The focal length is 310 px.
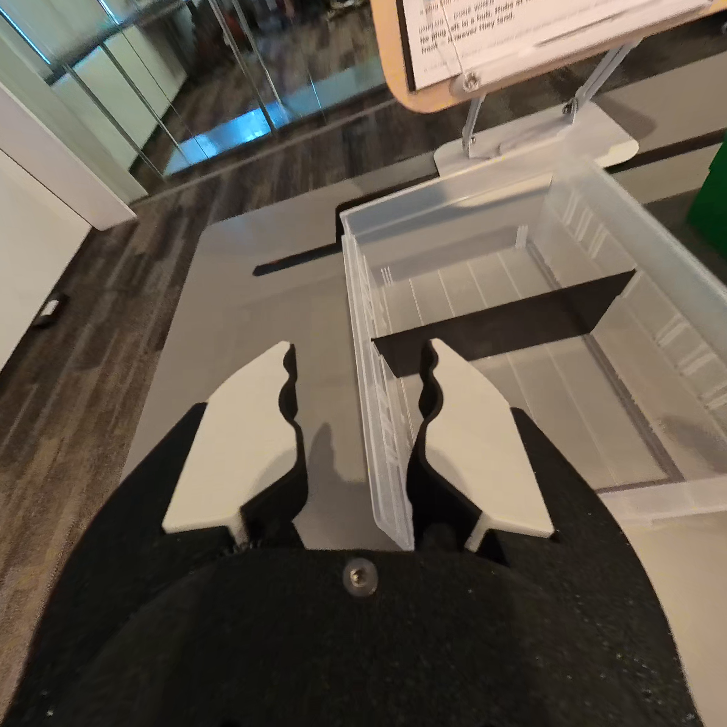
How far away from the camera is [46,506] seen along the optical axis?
1.336 m

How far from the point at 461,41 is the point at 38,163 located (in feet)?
11.039

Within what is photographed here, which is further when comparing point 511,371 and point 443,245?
point 443,245

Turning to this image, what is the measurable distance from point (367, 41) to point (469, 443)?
4440 millimetres

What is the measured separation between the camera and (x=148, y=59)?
3763 millimetres

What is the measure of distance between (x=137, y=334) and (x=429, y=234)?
1.998 meters

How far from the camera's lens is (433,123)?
6.323 ft

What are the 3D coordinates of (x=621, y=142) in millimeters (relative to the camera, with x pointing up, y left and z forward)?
(276, -323, 381)

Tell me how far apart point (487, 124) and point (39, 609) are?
118.59 inches

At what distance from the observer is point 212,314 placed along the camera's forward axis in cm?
45.1

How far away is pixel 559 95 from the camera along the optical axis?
5.504 ft

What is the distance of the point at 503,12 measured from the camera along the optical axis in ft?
0.872

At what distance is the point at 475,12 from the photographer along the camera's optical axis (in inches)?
10.52

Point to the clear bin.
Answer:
[452, 204]

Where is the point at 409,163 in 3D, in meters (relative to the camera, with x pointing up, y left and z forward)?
(0.328, -0.076, 0.498)

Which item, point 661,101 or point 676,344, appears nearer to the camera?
point 676,344

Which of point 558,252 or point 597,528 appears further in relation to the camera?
point 558,252

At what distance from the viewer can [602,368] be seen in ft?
0.865
